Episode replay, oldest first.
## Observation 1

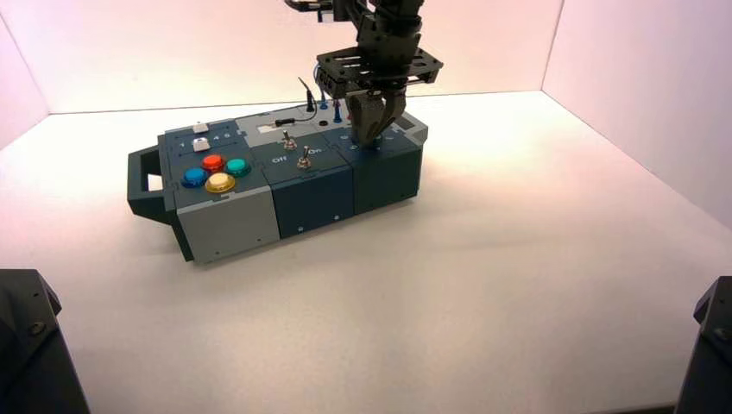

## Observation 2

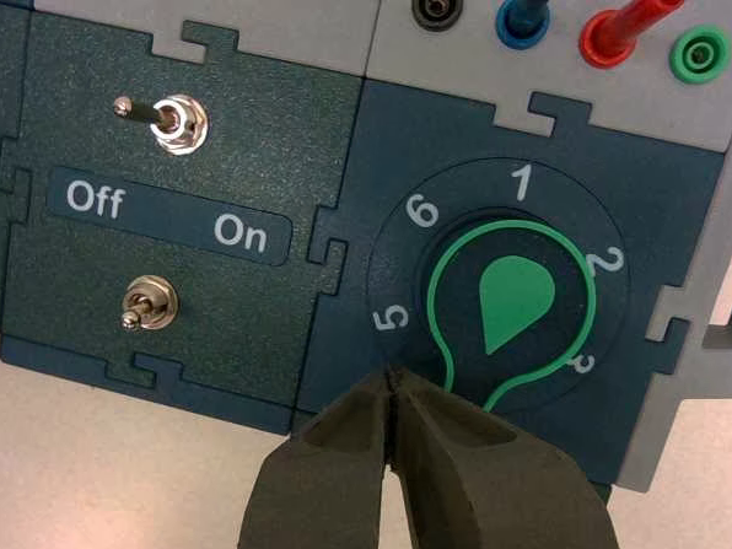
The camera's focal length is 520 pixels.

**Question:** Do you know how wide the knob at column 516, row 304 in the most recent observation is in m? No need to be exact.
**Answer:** 0.04 m

